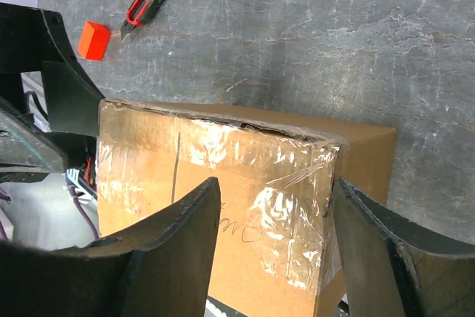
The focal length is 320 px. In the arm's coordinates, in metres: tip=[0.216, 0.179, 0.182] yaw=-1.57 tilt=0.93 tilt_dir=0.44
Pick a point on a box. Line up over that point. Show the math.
Box: pixel (275, 155)
Where the gripper would land: (287, 178)
Error right in the image ~ -0.007 m
Error up in the image ~ 0.012 m
Image right, in the arm's axes = (cos(yaw), sin(yaw)) = (cos(-1.57), sin(-1.57)) = (0.001, -1.000)
Image up, in the arm's axes = (-sin(yaw), cos(yaw)) = (1.000, 0.001)
Move = error right * image right + error up * image up = -0.007 * (0.001, -1.000) + 0.012 * (1.000, 0.001) = (0.012, 0.007) m
New position = tip + move = (0.216, 0.179) + (0.012, 0.007) = (0.228, 0.186) m
Distance to move = sqrt(0.012**2 + 0.007**2) = 0.014 m
Lined up before moving (within 0.02 m)? 0.014 < 0.02, so yes
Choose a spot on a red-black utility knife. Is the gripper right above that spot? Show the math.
Red-black utility knife: pixel (151, 3)
Where the gripper would land: (287, 178)
Error right in the image ~ -0.279 m
Error up in the image ~ 0.184 m
Image right, in the arm's axes = (cos(yaw), sin(yaw)) = (cos(-1.57), sin(-1.57)) = (0.001, -1.000)
Image up, in the arm's axes = (-sin(yaw), cos(yaw)) = (1.000, 0.001)
Move = error right * image right + error up * image up = -0.279 * (0.001, -1.000) + 0.184 * (1.000, 0.001) = (0.184, 0.279) m
New position = tip + move = (0.216, 0.179) + (0.184, 0.279) = (0.400, 0.458) m
Distance to move = sqrt(0.184**2 + 0.279**2) = 0.334 m
Lined up (within 0.02 m)? 0.334 >= 0.02, so no
